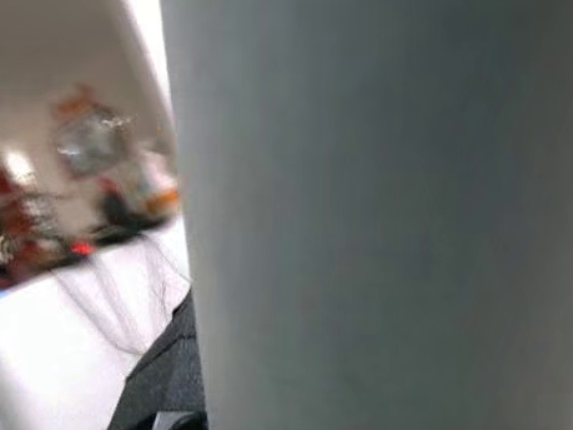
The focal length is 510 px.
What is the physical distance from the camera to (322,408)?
54 millimetres

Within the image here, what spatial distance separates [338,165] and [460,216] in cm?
1.1

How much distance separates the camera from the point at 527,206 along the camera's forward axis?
43 millimetres

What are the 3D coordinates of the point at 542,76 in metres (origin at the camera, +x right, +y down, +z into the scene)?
(0.020, -0.011, 0.039)

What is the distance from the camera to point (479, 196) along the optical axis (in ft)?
0.139

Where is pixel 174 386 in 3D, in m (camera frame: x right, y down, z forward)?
(-0.015, 0.023, 0.068)

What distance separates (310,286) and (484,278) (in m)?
0.016

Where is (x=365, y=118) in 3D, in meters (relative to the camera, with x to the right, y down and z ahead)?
(0.006, -0.008, 0.041)

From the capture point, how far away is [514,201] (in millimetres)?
43

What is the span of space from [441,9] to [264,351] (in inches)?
1.48

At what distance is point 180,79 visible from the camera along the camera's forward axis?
2.02 inches

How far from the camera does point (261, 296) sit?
5.2cm

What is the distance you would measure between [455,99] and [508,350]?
0.086 feet

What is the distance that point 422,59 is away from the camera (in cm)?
3.9

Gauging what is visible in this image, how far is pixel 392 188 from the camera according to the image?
43 mm

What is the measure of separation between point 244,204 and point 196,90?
12 millimetres

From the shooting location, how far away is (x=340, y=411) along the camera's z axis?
0.054 meters
